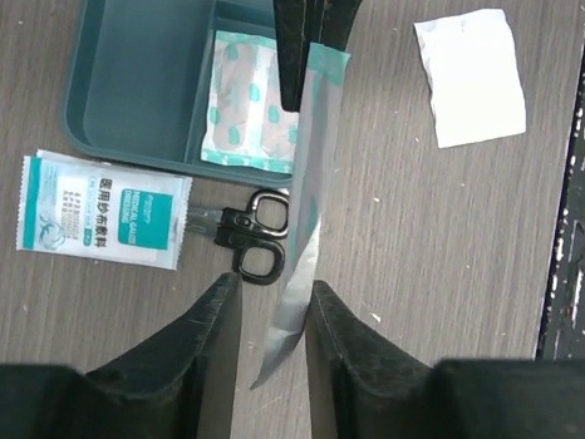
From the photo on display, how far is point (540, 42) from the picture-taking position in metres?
0.35

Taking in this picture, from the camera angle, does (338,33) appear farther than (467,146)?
No

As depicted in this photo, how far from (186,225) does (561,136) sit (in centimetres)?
26.5

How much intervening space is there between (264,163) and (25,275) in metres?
0.17

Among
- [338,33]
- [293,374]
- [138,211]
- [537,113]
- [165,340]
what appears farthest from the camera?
[537,113]

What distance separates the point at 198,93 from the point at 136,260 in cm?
11.5

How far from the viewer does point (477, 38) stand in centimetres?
34.1

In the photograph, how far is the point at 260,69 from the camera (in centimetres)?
32.2

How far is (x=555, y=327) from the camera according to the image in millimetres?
342

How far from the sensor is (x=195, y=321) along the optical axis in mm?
103

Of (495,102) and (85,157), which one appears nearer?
(85,157)

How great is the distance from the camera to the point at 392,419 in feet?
0.15

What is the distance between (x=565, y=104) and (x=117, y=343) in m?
0.34

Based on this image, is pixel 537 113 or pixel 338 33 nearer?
pixel 338 33

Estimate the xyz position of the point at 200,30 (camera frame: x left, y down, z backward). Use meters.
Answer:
(0.061, -0.124, -0.323)

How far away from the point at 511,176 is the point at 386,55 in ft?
0.39

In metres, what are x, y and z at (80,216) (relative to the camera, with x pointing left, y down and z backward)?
(0.132, -0.002, -0.303)

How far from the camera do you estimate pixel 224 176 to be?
11.58 inches

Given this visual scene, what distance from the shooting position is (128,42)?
31.9 cm

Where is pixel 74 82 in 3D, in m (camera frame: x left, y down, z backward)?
(0.131, -0.082, -0.292)

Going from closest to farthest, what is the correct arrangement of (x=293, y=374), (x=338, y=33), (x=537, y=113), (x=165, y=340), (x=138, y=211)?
(x=165, y=340), (x=338, y=33), (x=138, y=211), (x=293, y=374), (x=537, y=113)

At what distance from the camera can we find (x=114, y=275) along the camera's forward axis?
315mm

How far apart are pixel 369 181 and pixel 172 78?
5.77 inches
